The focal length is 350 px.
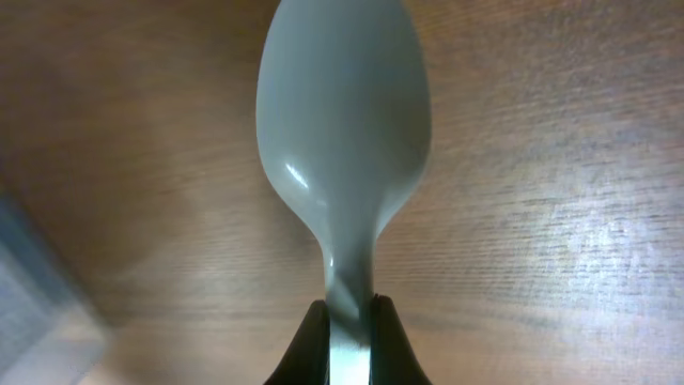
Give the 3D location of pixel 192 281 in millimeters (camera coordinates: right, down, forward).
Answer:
(-85, 53, 201)

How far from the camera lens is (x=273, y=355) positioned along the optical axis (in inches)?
8.57

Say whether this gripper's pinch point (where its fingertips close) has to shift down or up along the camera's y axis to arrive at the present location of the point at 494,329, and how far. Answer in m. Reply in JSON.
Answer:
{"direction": "down", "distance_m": 0.032}

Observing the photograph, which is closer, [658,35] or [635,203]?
[658,35]

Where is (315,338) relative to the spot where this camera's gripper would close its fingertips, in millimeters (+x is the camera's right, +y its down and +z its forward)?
(-5, -5, -24)

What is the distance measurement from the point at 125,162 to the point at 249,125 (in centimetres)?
7.3

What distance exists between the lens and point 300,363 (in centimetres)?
6.2

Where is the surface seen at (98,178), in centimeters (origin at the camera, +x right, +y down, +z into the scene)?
(-12.5, -0.7, 17.8)

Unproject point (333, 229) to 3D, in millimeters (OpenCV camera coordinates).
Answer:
(-1, 9, 82)

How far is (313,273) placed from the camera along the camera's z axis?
0.576 ft

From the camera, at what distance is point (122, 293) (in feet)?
0.73

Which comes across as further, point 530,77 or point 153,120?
point 153,120

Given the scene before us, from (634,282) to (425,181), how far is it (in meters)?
0.09

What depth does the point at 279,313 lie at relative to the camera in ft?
0.64

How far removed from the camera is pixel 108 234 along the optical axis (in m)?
0.20

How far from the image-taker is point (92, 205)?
189 millimetres

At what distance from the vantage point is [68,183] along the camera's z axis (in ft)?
0.61

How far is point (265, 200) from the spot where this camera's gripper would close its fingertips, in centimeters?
8.0

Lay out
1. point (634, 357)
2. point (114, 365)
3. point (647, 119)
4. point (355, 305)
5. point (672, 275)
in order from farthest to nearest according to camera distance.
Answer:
point (114, 365)
point (634, 357)
point (672, 275)
point (647, 119)
point (355, 305)

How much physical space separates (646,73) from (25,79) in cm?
24.5

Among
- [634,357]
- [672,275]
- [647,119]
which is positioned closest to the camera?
[647,119]

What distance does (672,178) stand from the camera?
11.6 centimetres

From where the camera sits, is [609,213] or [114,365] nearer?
[609,213]

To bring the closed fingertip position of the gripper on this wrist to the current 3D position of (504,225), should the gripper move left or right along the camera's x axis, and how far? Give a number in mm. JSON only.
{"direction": "right", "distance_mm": 67}

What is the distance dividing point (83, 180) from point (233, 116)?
0.335 ft

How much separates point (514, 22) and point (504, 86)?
0.02m
